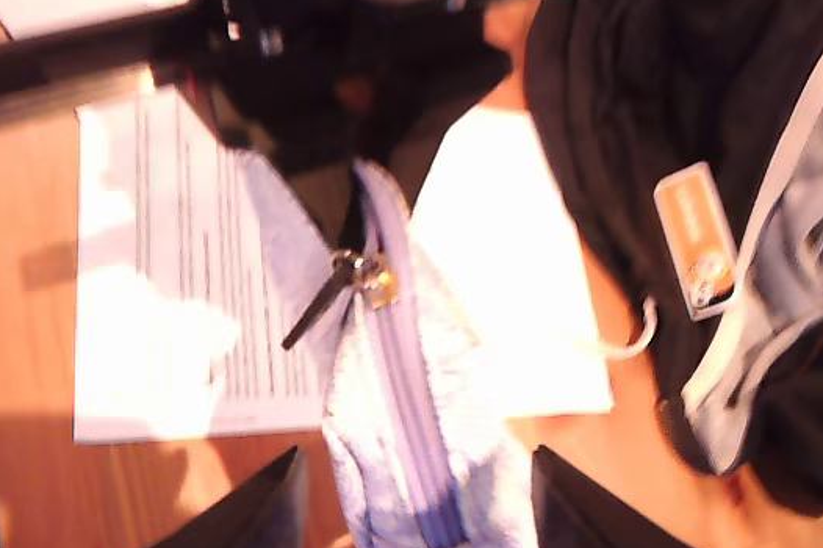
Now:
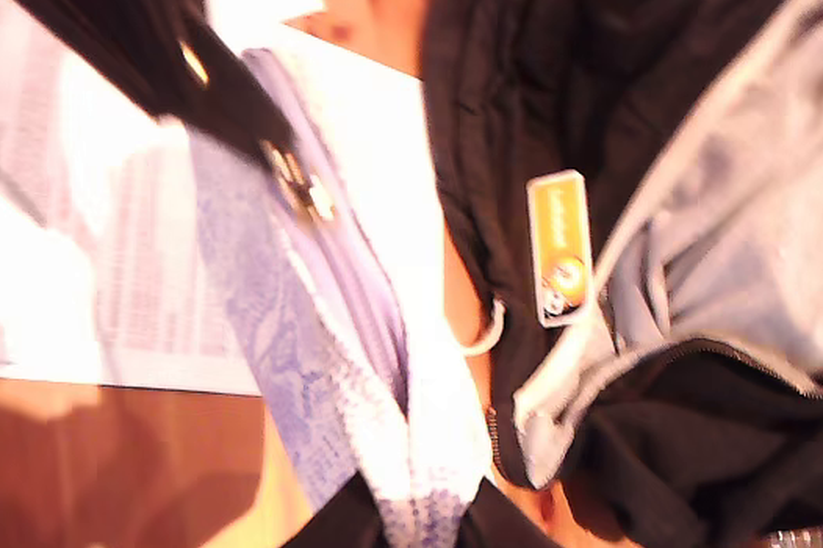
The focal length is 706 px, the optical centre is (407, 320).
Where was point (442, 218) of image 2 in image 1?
[576, 235]
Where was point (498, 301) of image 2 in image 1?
[647, 301]
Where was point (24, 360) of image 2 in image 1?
[258, 420]
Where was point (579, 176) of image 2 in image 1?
[703, 170]
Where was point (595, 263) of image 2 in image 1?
[738, 249]
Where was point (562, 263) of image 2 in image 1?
[702, 256]
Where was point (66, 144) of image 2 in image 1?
[258, 240]
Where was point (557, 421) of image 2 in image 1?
[729, 406]
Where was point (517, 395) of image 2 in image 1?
[683, 387]
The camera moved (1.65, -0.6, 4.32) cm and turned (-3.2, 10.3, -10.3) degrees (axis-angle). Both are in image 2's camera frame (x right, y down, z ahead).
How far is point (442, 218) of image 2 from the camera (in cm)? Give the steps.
Match in image 1: (576, 235)
Lens distortion: small
With the camera's turn undone = (576, 235) rotated by (3.2, -10.3, 10.3) degrees = (463, 218)
Parallax in x = 463 - 442 = 21 px
Pixels from centre = 463 - 407 = 56 px
Depth = (focal length · move right - pixels from centre · move ahead) / parallax = (706 · 1.65 - 56 · 4.32) / 21 = (1164.9 - 241.92) / 21 = 922.98 / 21 = 44.0 cm
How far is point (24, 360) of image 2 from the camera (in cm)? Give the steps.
Match in image 1: (258, 420)
Lens distortion: small
With the camera's turn undone = (258, 420) rotated by (3.2, -10.3, 10.3) degrees = (107, 343)
Parallax in x = 107 - 24 = 83 px
Pixels from centre = 107 - 407 = -300 px
Depth = (focal length · move right - pixels from centre · move ahead) / parallax = (706 · 1.65 - (-300) · 4.32) / 83 = (1164.9 - (-1296)) / 83 = 2460.9 / 83 = 29.6 cm
